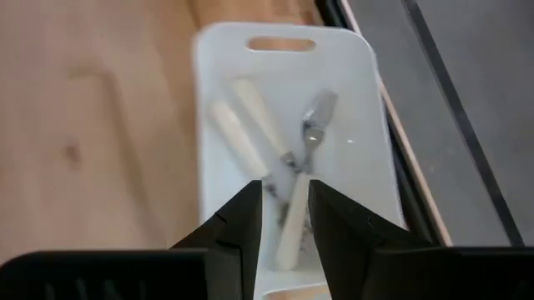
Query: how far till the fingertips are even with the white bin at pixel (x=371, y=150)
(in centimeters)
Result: 10.1 cm
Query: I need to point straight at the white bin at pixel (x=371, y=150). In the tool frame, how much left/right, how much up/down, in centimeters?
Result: right by 7.2 cm, then down by 2.0 cm
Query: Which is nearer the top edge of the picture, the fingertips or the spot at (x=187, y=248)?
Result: the fingertips
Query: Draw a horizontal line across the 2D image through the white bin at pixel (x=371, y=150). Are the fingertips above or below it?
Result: below
